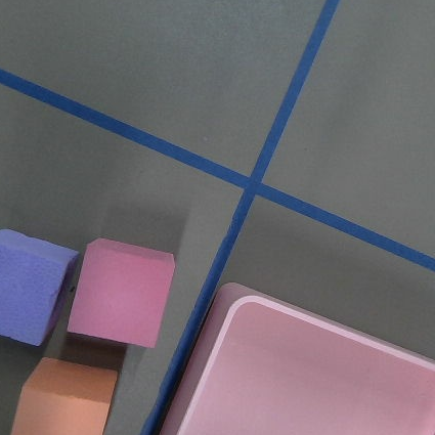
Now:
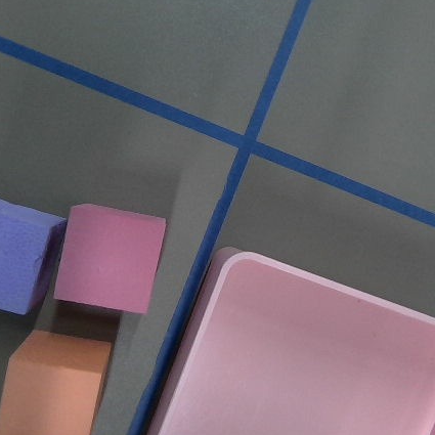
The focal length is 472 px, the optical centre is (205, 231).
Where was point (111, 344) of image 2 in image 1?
[117, 373]
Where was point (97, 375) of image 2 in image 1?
[105, 405]
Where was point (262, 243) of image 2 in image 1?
[264, 279]
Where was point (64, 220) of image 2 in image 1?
[79, 255]
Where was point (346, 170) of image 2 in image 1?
[345, 212]
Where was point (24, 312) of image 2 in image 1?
[38, 343]
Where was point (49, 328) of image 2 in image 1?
[58, 355]
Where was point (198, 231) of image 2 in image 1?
[203, 267]
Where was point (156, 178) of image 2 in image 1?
[165, 215]
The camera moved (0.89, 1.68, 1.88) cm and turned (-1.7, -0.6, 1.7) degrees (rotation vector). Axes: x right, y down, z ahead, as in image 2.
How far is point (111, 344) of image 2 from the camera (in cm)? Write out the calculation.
Match in image 1: (117, 373)
Lens distortion: small
Without the rotation = (117, 373) rotated by (1.7, 0.6, -1.7) degrees = (127, 360)
Parallax in x = 127 - 111 = 16 px
Pixels from centre = 127 - 205 = -78 px
Depth = (focal length * move right - pixels from centre * move ahead) / parallax = (472 * 0.89 - (-78) * 1.88) / 16 = (420.08 - (-146.64)) / 16 = 566.72 / 16 = 35.4 cm
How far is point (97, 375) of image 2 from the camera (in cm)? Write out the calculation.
Match in image 1: (105, 405)
Lens distortion: small
Without the rotation = (105, 405) rotated by (1.7, 0.6, -1.7) degrees = (116, 392)
Parallax in x = 116 - 97 = 19 px
Pixels from centre = 116 - 205 = -89 px
Depth = (focal length * move right - pixels from centre * move ahead) / parallax = (472 * 0.89 - (-89) * 1.88) / 19 = (420.08 - (-167.32)) / 19 = 587.4 / 19 = 30.9 cm
